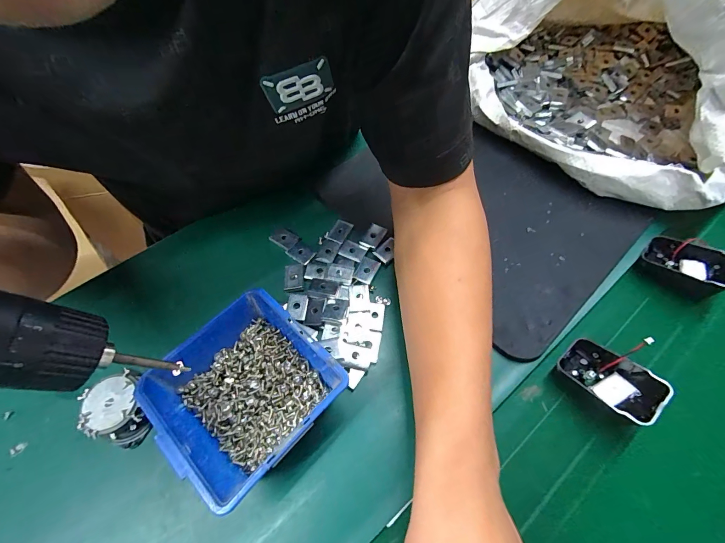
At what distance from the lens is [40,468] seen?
26.7 centimetres

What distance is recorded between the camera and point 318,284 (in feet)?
1.076

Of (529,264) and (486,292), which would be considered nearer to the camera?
(486,292)

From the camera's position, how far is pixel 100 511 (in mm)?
253

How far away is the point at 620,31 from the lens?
51.9 centimetres

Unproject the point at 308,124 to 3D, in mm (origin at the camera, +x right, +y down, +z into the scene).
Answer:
(-43, -117, 272)

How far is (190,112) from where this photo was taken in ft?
0.686

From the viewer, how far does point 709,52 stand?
12.93 inches

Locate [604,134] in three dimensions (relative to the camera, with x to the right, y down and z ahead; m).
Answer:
(0.308, -0.173, 0.430)

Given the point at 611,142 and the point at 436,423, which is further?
the point at 611,142

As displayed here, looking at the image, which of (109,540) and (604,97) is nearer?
(109,540)

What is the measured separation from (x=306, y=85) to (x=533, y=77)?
39.2cm

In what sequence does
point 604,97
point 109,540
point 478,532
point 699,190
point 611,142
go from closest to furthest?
point 478,532, point 109,540, point 699,190, point 611,142, point 604,97

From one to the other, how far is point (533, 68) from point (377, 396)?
1.599 ft

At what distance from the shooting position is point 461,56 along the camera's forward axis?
0.707ft

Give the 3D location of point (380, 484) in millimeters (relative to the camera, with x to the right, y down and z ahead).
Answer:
(14, 162, 257)

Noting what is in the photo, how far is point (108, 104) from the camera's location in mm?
191

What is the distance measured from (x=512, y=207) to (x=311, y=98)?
259 mm

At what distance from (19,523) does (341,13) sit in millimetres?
410

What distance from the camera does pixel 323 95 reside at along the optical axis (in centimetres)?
24.0

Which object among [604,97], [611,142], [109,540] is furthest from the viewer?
[604,97]

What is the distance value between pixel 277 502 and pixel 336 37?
31.9cm

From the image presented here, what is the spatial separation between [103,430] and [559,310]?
15.51 inches
